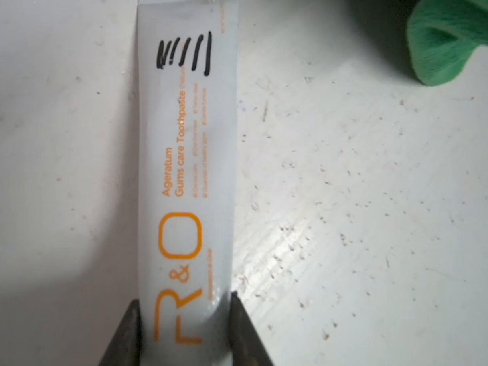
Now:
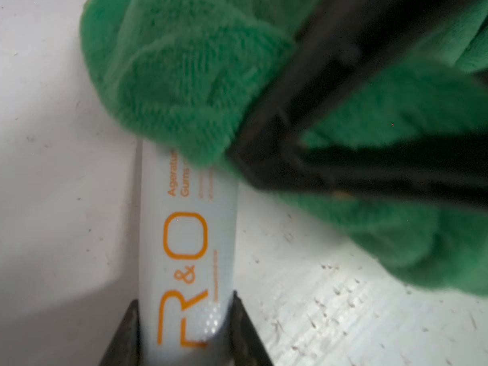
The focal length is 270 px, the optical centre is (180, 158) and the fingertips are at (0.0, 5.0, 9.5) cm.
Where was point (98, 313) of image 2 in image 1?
[88, 295]
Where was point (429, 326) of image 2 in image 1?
[357, 268]
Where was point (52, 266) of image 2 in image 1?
[36, 245]
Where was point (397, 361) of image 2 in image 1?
[333, 297]
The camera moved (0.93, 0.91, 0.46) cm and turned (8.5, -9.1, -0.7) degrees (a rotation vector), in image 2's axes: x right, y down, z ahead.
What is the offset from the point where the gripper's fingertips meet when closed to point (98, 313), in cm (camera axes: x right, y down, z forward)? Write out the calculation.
Same point in image 1: (88, 295)
Lens distortion: small
With the camera's turn undone = (88, 295) rotated by (-8.5, 9.1, 0.7) degrees = (126, 341)
Disparity in x = 126 - 98 = 28 px
Pixels from centre = 126 - 180 = -54 px
Depth = (focal length × move right - pixels from centre × move ahead) / disparity = (270 × 0.93 - (-54) × 0.46) / 28 = (251.1 - (-24.84)) / 28 = 275.94 / 28 = 9.9 cm
Right of the camera ≈ -3.0 cm
Down from the camera ≈ 5.3 cm
Offset = (right, down, depth) - fingertips = (-3.0, 5.3, 9.9) - (0.0, 5.0, 9.5) = (-3.0, 0.3, 0.4) cm
Between the fingers? maybe
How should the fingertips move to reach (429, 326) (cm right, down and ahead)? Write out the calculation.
Same point in image 1: (357, 268)
Lens distortion: small, but non-square pixels can throw off triangulation
Estimated depth ≈ 10.1 cm
Right of the camera ≈ 9.4 cm
Down from the camera ≈ 5.9 cm
Offset = (right, down, depth) - fingertips = (9.4, 5.9, 10.1) - (0.0, 5.0, 9.5) = (9.4, 0.9, 0.6) cm
Between the fingers? no
